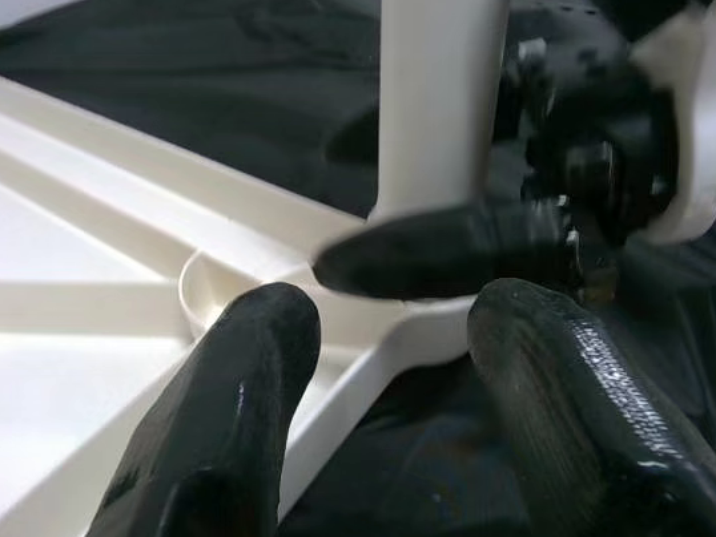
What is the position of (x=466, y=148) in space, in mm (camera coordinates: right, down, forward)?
(33, -37, 169)

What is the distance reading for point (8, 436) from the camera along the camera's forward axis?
19.4 cm

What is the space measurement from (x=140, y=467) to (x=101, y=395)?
0.17 meters

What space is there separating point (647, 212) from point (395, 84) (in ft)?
0.26

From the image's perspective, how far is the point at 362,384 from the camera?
196 millimetres

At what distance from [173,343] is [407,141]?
130mm

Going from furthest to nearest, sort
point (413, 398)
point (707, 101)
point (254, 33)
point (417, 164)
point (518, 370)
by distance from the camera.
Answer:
point (254, 33), point (413, 398), point (417, 164), point (707, 101), point (518, 370)

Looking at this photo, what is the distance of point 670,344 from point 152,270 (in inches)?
9.61

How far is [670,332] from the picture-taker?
257 mm

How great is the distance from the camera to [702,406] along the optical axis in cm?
23.3

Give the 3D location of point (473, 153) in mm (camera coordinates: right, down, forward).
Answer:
(36, -36, 171)

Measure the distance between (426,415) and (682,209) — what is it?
115mm

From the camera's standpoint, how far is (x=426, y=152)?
0.552 feet

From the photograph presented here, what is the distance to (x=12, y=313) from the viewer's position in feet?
0.76

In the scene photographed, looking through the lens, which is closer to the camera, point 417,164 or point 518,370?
point 518,370

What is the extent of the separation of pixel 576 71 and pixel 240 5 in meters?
0.42

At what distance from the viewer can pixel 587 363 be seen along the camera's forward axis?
6.6 cm

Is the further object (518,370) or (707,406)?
(707,406)

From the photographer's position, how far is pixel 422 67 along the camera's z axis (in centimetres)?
15.6

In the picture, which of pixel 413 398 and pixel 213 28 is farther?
pixel 213 28

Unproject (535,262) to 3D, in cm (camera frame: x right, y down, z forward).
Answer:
(4.7, -0.2, 14.5)

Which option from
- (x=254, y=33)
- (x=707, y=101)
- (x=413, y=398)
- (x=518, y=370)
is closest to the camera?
(x=518, y=370)

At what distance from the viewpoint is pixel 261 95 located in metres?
0.38
